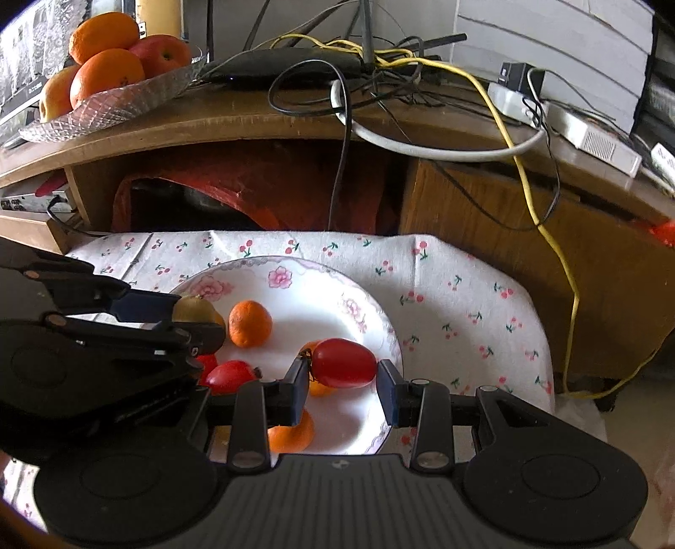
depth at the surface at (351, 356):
0.142 meters
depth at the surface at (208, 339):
0.160 meters
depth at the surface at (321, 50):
0.328 meters
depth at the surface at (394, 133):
0.209 meters
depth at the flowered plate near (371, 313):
0.209 meters
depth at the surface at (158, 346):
0.109 meters
